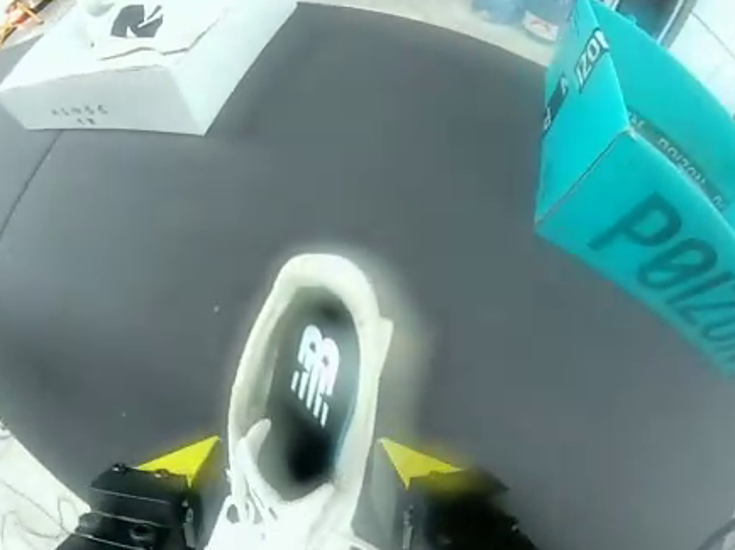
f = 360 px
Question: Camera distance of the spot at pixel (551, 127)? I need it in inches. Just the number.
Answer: 13.1

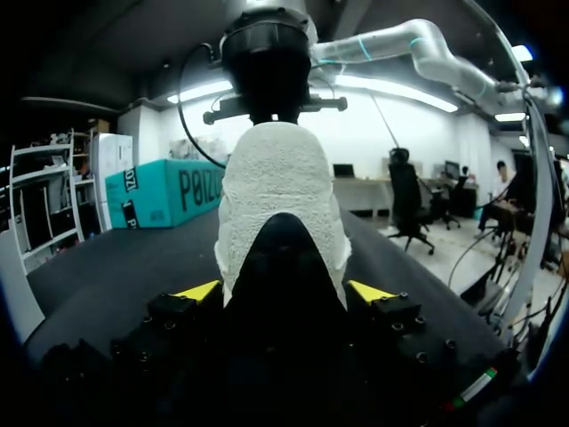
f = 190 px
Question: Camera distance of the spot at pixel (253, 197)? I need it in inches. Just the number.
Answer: 3.6

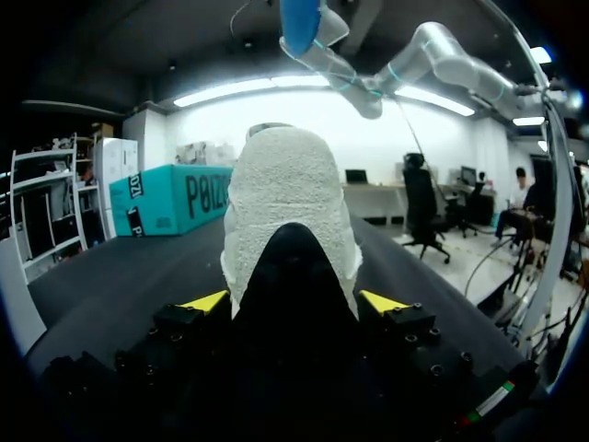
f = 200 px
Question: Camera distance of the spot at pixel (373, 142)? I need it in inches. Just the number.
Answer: 114.2

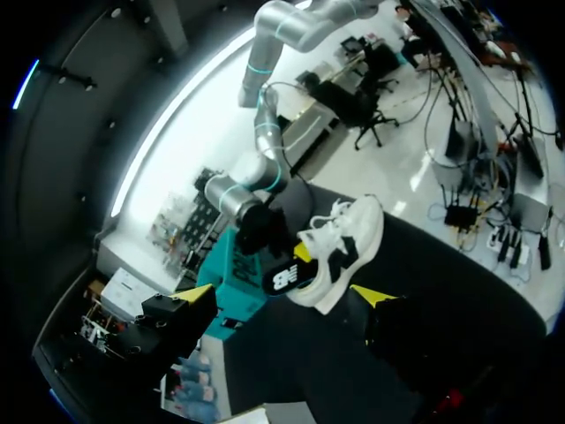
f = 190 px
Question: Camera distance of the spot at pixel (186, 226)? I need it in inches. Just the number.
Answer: 109.9

